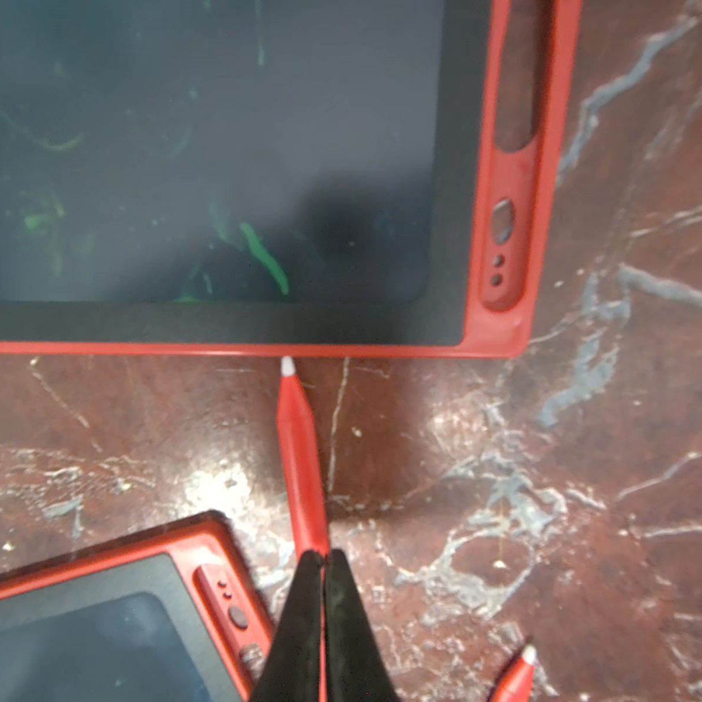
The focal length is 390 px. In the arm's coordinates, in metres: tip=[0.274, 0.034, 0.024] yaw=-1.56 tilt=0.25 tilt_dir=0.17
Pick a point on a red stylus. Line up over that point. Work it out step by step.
Red stylus: pixel (522, 671)
Spot straight below the gripper: (324, 530)
Error right in the image ~ 0.059 m
Error up in the image ~ -0.040 m
Image right, in the arm's axes = (cos(yaw), sin(yaw)) = (cos(-1.56), sin(-1.56)) = (0.011, -1.000)
Image up, in the arm's axes = (-sin(yaw), cos(yaw)) = (1.000, 0.011)
Move = error right * image right + error up * image up = 0.059 * (0.011, -1.000) + (-0.040) * (1.000, 0.011) = (-0.039, -0.059) m
New position = tip + move = (0.274, 0.034) + (-0.039, -0.059) = (0.235, -0.025) m
Distance to move = sqrt((-0.039)**2 + (-0.059)**2) = 0.071 m
Lined up to begin with (within 0.02 m)? 0.071 >= 0.02, so no
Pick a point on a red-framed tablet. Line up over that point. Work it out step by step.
Red-framed tablet: pixel (214, 176)
Spot straight below the gripper: (324, 530)
Error right in the image ~ -0.024 m
Error up in the image ~ 0.085 m
Image right, in the arm's axes = (cos(yaw), sin(yaw)) = (cos(-1.56), sin(-1.56)) = (0.011, -1.000)
Image up, in the arm's axes = (-sin(yaw), cos(yaw)) = (1.000, 0.011)
Move = error right * image right + error up * image up = -0.024 * (0.011, -1.000) + 0.085 * (1.000, 0.011) = (0.085, 0.025) m
New position = tip + move = (0.274, 0.034) + (0.085, 0.025) = (0.359, 0.059) m
Distance to move = sqrt(0.085**2 + 0.025**2) = 0.089 m
Lined up to begin with (within 0.02 m)? 0.089 >= 0.02, so no
